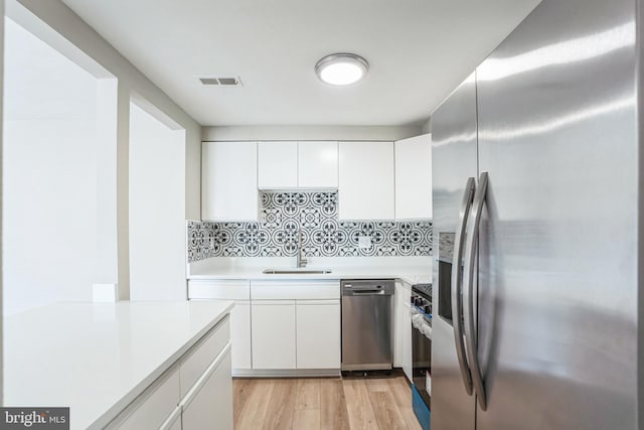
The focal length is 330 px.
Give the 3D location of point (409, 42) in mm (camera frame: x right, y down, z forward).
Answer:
(450, -889, 1713)

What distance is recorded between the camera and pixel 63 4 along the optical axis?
1.41 m

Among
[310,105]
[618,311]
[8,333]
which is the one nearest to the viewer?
[618,311]

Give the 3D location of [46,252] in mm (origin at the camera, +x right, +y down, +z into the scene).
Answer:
(-2626, 355, 3162)

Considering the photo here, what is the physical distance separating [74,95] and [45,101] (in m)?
0.33

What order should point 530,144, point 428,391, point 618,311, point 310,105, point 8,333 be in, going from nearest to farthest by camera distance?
point 618,311
point 530,144
point 8,333
point 428,391
point 310,105

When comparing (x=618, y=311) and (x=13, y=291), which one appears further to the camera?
(x=13, y=291)

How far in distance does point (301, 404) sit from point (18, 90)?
3112 mm

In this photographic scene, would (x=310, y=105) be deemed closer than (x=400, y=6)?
No

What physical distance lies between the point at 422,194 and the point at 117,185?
228 cm

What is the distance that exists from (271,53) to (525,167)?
4.88 ft

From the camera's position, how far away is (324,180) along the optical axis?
311cm

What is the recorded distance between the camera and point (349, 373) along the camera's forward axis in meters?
2.84

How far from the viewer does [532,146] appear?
77 cm

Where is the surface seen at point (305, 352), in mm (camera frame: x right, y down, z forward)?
(-139, 1157, 2781)

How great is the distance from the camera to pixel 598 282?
59 centimetres

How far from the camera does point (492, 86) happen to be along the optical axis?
36.6 inches

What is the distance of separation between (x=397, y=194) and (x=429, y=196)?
307 mm

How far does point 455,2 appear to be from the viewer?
1402mm

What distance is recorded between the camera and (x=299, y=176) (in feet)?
10.2

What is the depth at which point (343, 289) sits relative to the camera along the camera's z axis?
9.16 feet

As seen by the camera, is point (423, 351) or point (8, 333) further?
point (423, 351)

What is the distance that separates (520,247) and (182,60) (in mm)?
1933
